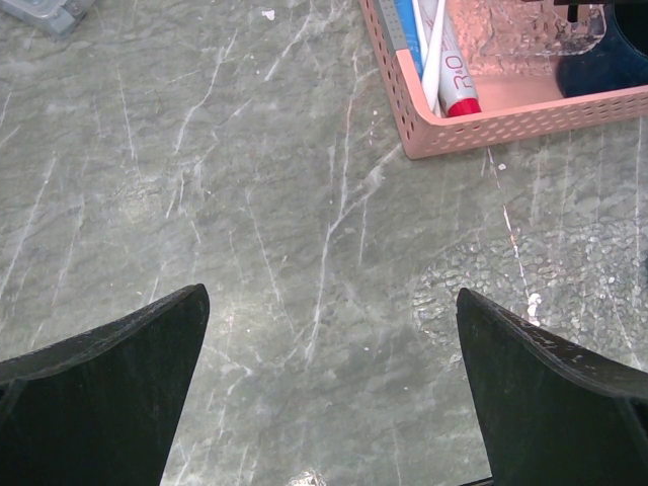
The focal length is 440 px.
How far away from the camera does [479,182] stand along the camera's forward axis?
1.286 ft

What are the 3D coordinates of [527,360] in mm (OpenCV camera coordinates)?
(43, 25, 89)

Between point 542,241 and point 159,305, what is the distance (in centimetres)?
35.8

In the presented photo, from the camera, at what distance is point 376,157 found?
1.275 ft

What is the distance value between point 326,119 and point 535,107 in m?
0.173

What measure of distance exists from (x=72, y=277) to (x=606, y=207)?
0.470 meters

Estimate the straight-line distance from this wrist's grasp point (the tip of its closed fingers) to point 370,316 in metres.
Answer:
0.216

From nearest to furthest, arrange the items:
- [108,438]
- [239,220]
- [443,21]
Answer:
[108,438]
[239,220]
[443,21]

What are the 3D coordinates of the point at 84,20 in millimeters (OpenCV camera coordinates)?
(-210, -195, 393)

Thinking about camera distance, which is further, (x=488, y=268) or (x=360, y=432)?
(x=488, y=268)

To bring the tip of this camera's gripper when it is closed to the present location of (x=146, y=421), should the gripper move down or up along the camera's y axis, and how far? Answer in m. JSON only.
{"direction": "down", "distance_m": 0.025}

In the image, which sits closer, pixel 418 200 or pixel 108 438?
pixel 108 438

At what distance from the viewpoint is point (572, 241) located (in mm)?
387

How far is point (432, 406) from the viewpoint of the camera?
346 millimetres

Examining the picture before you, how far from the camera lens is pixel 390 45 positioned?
326mm

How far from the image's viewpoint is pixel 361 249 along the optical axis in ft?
1.212

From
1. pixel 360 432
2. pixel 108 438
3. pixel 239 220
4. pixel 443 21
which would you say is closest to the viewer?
pixel 108 438

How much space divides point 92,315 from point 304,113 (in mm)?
238

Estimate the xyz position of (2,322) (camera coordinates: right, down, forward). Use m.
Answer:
(-0.238, 0.059, 0.335)

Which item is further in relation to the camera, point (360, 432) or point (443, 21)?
point (443, 21)

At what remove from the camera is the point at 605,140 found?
0.414 metres

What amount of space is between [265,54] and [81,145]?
176 millimetres

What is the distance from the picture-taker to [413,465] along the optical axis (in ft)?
1.101

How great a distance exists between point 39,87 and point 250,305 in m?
0.255

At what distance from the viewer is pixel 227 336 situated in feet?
1.134

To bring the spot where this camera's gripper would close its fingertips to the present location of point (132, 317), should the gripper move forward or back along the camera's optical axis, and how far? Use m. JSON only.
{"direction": "back", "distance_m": 0.035}

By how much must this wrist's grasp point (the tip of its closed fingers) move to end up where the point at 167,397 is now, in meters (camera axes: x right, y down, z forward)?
(-0.045, 0.024, -0.028)
